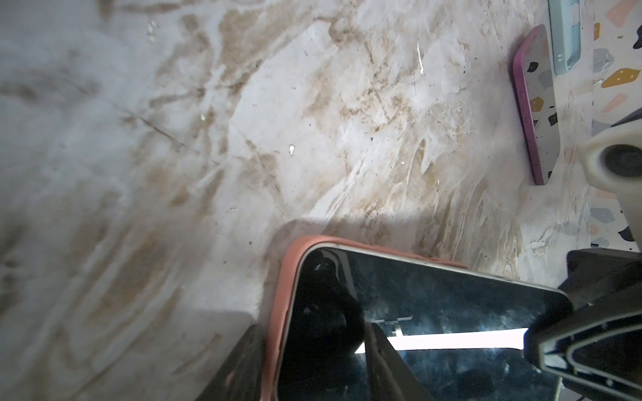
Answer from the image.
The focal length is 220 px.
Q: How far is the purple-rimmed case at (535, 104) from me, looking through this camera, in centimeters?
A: 22.3 cm
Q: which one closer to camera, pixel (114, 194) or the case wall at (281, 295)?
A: pixel (114, 194)
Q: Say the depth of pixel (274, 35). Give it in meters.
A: 0.095 m
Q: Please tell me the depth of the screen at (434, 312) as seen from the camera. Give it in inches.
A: 4.4 in
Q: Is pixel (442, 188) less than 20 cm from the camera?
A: yes
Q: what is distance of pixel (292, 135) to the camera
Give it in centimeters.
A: 10.2 cm
